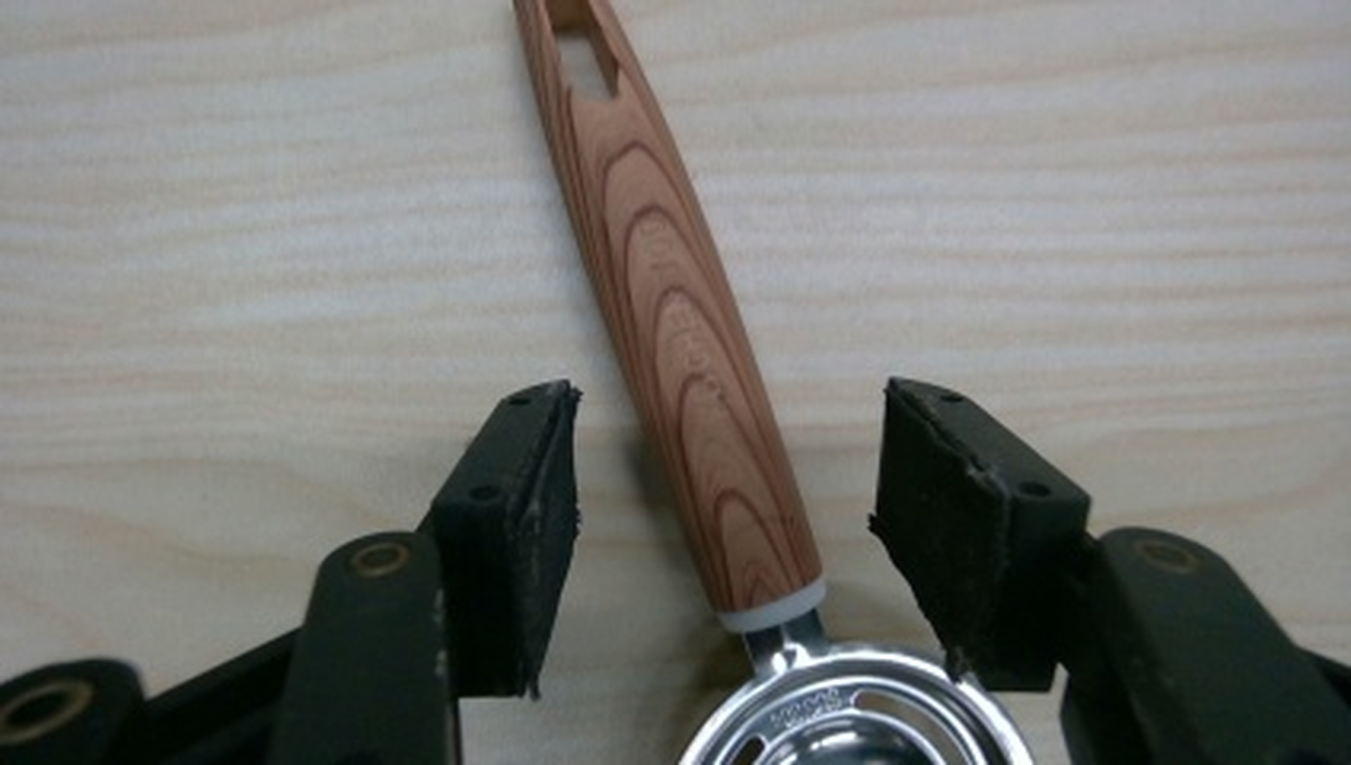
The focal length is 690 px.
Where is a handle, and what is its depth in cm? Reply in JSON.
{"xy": [648, 253], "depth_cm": 13.0}
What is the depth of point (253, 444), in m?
0.14
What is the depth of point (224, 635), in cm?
13.4
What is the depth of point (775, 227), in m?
0.15
